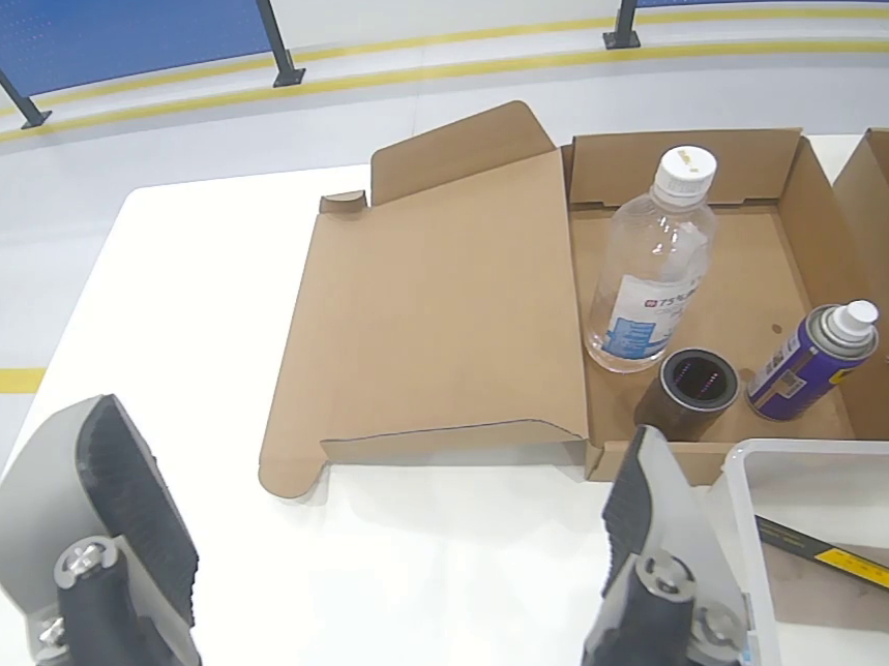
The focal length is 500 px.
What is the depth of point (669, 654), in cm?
7.2
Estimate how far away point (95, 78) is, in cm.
243.6
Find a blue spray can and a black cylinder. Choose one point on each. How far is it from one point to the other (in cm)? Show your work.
Blue spray can: at (812, 355), depth ≈ 31.0 cm
Black cylinder: at (698, 390), depth ≈ 34.8 cm
Gap in the image plane ≈ 6.0 cm
Depth gap = 34.8 − 31.0 = 3.8 cm
Total distance = √(gap in the image plane² + depth gap²) = √(6.0² + 3.8²) = 7.1 cm
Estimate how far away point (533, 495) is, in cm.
38.5
